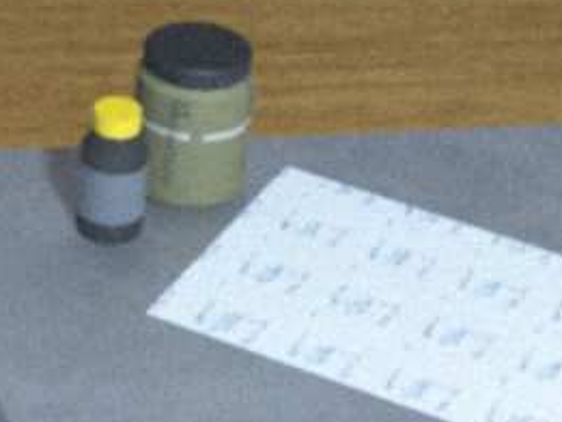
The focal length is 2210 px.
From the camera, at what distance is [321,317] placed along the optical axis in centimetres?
137.6

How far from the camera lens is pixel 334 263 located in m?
1.43

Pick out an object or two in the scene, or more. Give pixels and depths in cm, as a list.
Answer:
- jar (194, 113): 142.1 cm
- bottle (113, 173): 139.2 cm

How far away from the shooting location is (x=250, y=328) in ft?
4.45

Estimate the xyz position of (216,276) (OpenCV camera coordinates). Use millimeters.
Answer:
(-41, 42, 1402)

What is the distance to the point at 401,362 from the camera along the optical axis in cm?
134.4

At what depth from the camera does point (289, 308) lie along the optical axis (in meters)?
1.38

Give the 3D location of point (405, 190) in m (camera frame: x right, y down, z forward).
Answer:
(0.086, -0.014, 1.516)

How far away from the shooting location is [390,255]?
1445 millimetres

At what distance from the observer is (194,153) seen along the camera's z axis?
143.8 centimetres

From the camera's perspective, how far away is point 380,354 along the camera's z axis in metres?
1.35
